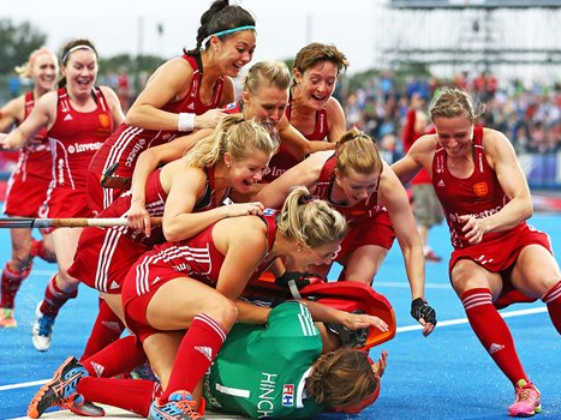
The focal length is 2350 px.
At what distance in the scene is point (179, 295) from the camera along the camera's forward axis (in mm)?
10362

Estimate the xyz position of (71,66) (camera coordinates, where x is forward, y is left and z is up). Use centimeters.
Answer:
(1571, 140, 96)

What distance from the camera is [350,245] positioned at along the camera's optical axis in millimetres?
12936

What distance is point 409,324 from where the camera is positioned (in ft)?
58.2

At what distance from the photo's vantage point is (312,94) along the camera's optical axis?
12687 millimetres

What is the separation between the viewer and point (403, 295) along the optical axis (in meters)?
21.4

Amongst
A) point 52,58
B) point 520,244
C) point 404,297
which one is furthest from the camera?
point 404,297

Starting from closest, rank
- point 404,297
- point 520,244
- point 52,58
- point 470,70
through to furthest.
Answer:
point 520,244, point 52,58, point 404,297, point 470,70

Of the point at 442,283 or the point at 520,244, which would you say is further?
the point at 442,283

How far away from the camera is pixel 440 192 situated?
1257 centimetres

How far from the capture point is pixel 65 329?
16.9 m

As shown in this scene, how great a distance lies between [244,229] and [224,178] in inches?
33.9

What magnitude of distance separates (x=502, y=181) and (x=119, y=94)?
45.6 m

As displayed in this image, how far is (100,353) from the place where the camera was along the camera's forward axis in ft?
36.9

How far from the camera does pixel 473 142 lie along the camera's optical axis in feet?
40.3

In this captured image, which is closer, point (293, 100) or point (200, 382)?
point (200, 382)

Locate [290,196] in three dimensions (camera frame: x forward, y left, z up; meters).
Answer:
(10.43, -0.04, 0.06)

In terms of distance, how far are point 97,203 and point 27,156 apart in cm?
447

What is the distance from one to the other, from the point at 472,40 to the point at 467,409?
203 feet

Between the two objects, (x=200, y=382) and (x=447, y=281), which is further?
(x=447, y=281)

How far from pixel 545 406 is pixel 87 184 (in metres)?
3.82

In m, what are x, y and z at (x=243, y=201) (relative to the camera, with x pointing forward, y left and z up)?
(11.99, 0.19, 0.05)

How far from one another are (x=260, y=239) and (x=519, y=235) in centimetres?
256
